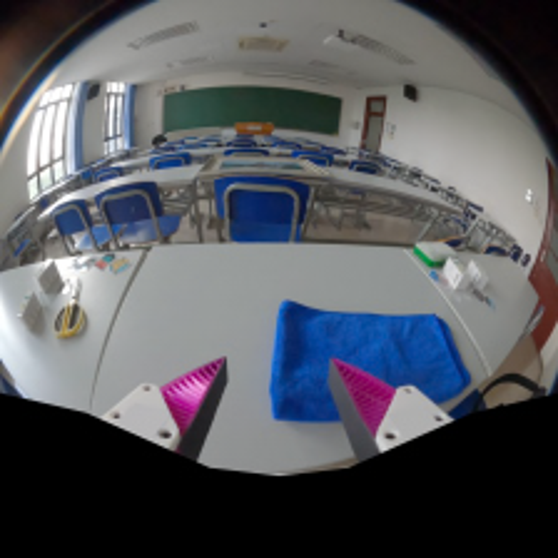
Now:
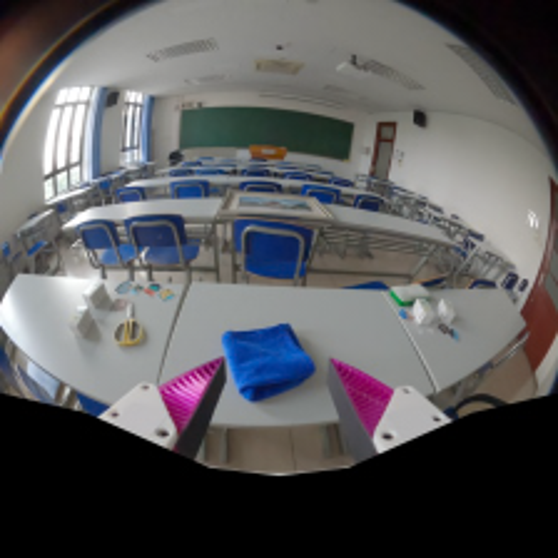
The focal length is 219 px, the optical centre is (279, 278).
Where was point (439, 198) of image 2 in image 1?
[434, 170]
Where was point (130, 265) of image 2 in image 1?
[106, 248]
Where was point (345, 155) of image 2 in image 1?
[333, 130]
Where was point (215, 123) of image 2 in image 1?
[199, 104]
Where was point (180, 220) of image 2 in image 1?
[154, 188]
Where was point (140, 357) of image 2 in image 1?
[78, 352]
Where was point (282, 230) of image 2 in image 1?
[272, 186]
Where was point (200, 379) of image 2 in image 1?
on the gripper
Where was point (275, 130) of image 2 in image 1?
[260, 107]
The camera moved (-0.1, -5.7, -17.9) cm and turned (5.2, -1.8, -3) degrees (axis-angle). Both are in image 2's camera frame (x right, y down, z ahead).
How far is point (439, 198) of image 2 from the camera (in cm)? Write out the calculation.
Same point in image 1: (434, 170)
Lens distortion: too large to triangulate
Depth ≈ 330.7 cm
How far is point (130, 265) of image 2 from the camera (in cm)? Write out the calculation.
Same point in image 1: (106, 248)
Lens distortion: too large to triangulate
Depth ≈ 124.3 cm
